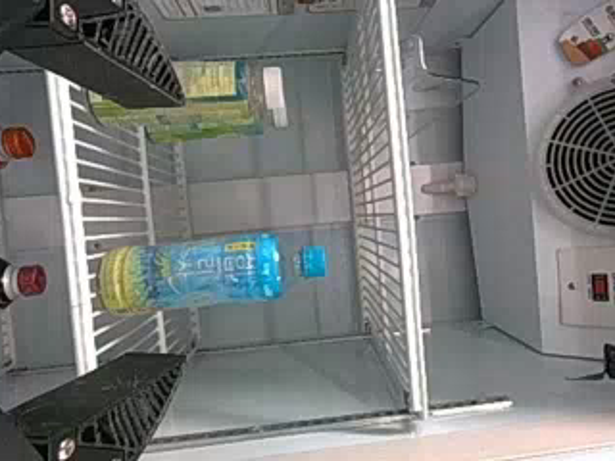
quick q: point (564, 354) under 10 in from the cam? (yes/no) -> No.
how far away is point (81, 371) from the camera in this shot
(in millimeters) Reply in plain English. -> In this image, the depth of point (81, 371) is roughly 365 mm.
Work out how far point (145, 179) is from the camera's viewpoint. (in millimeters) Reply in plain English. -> From the viewpoint of this photo, point (145, 179) is 522 mm away.
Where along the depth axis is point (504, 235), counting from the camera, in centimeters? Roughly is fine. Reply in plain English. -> Point (504, 235) has a depth from the camera of 58 cm.
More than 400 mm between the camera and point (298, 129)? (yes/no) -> Yes.
